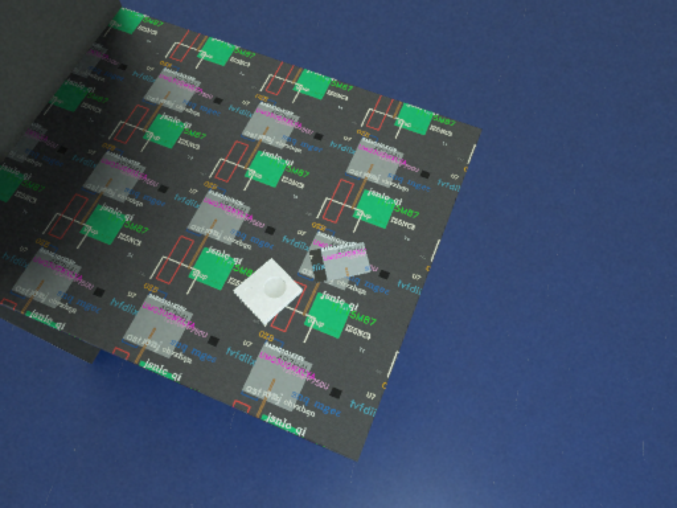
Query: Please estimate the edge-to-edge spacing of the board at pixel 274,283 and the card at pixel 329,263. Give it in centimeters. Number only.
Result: 2.5
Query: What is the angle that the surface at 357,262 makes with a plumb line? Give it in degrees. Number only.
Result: 90
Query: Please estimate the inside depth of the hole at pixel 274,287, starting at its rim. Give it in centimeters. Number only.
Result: 0.7
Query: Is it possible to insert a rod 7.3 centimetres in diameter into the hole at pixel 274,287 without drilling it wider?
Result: No.
